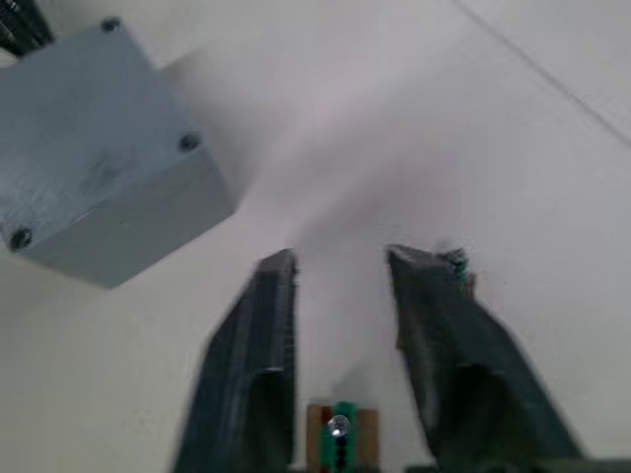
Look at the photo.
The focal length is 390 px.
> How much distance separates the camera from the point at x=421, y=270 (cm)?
roughly 8.0 cm
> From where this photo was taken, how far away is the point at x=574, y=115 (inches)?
roughly 8.0 in
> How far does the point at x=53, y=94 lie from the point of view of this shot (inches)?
roughly 5.8 in
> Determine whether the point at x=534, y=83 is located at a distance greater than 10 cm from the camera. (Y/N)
Y
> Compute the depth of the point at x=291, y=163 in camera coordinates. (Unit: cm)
roughly 19.6 cm
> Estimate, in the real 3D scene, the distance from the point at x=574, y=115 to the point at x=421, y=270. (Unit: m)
roughly 0.185 m
